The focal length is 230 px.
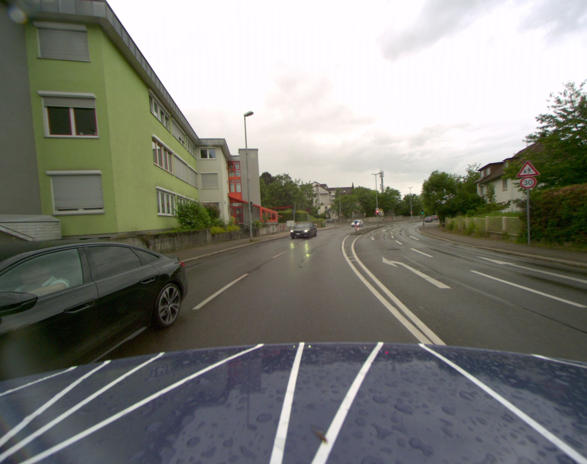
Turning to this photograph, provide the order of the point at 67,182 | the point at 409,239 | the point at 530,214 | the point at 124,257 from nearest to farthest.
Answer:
the point at 124,257 < the point at 67,182 < the point at 530,214 < the point at 409,239

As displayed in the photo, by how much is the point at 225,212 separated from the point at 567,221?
2599 centimetres

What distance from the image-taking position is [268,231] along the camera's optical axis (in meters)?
27.8

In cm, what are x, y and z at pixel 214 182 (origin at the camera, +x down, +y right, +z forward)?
(-554, -874, 2624)

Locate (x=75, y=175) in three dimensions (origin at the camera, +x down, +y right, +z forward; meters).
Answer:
(-2.36, -9.07, 10.05)

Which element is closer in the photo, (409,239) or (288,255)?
(288,255)

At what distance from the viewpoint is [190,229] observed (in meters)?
15.9

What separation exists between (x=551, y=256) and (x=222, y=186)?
25.9 metres

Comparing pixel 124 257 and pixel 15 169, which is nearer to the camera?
pixel 124 257

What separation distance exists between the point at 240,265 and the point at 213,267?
1.05 metres

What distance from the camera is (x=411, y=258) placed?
10.1 metres

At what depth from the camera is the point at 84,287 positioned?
2607 mm

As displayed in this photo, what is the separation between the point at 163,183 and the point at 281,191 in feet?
162

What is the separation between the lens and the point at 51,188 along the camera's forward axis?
33.0 feet

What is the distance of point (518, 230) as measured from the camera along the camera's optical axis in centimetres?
1261

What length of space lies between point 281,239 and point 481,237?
52.7 feet

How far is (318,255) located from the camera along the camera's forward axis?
11.7 meters

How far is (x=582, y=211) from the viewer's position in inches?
334

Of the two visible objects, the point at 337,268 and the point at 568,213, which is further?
the point at 568,213

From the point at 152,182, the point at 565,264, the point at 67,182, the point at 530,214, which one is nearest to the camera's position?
the point at 565,264

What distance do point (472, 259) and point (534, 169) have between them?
29.1 ft

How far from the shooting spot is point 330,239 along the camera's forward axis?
22045 mm

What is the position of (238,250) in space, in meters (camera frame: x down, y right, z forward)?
(1.16, -3.34, 14.62)
